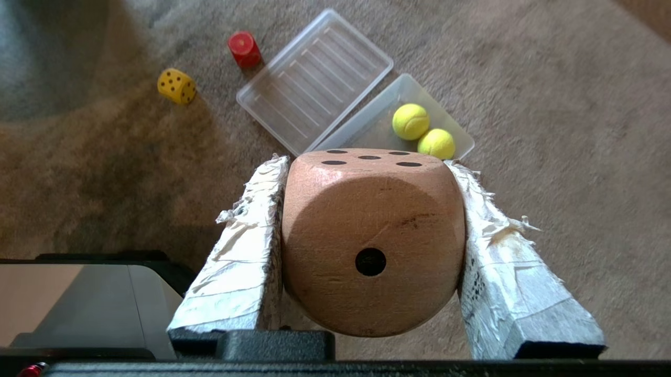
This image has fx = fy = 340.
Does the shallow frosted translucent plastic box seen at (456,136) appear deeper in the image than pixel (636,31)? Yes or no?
No

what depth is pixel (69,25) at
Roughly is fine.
72 centimeters

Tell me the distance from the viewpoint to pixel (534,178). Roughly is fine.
67 centimeters

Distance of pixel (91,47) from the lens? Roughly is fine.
71 centimeters

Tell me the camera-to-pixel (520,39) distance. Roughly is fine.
71 centimeters

